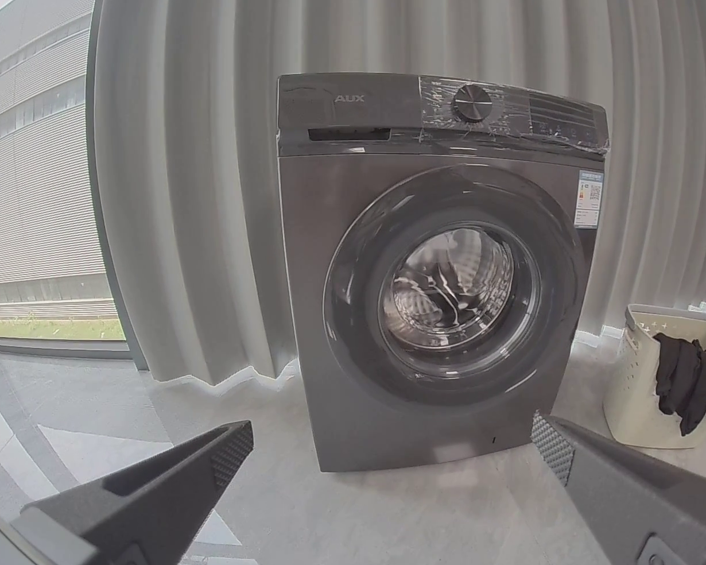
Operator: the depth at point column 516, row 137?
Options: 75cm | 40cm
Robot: 40cm
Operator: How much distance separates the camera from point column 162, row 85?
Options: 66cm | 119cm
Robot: 66cm
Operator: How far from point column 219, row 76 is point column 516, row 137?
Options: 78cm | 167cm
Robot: 78cm
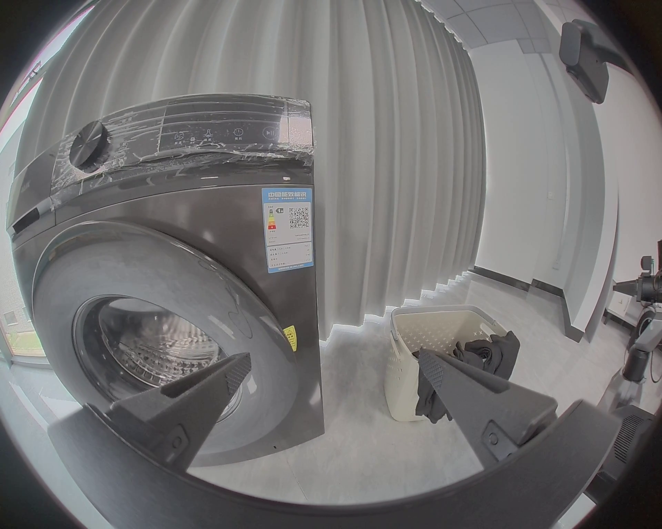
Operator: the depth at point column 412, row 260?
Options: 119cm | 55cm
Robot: 119cm
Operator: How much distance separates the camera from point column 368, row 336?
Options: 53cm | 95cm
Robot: 95cm
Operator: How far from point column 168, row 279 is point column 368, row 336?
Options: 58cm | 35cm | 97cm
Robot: 97cm
